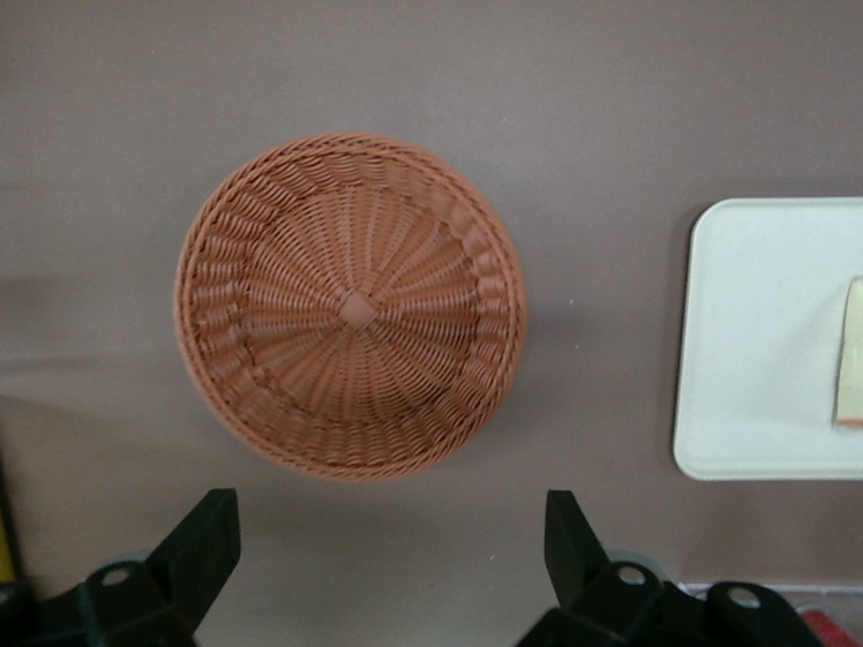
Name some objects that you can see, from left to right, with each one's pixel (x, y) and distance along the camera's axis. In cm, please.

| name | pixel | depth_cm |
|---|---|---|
| brown wicker basket | [349, 306] | 47.7 |
| white plastic tray | [770, 279] | 47.5 |

